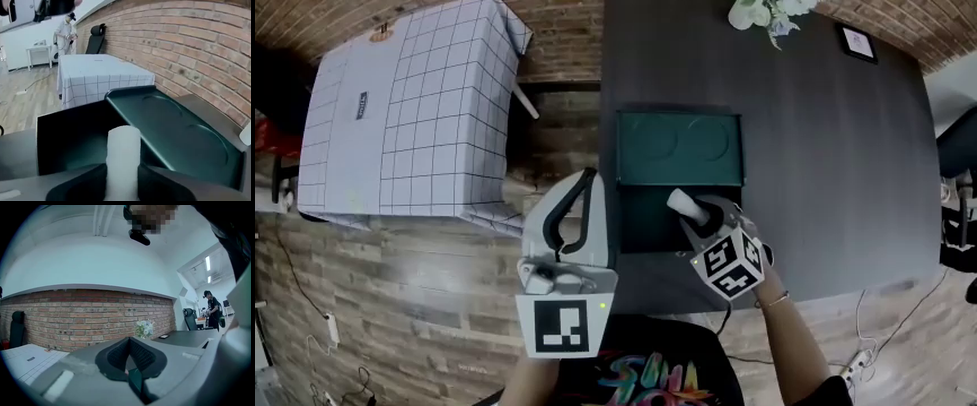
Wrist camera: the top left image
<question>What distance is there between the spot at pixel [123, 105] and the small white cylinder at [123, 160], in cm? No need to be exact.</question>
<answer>The 3D distance between the spot at pixel [123, 105] and the small white cylinder at [123, 160] comes to 9 centimeters.</answer>
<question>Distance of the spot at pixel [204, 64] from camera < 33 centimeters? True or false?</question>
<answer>False.</answer>
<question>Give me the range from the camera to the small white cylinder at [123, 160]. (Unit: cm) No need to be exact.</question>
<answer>The small white cylinder at [123, 160] sits 9 centimeters from the camera.</answer>
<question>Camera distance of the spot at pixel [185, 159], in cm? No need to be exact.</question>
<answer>Measured from the camera, the spot at pixel [185, 159] is 9 centimeters away.</answer>
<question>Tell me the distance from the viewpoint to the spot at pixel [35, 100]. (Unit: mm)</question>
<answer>The distance between the lens and the spot at pixel [35, 100] is 1349 millimeters.</answer>
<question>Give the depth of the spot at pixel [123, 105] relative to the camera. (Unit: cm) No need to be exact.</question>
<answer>The estimated depth of the spot at pixel [123, 105] from the camera is 17 centimeters.</answer>
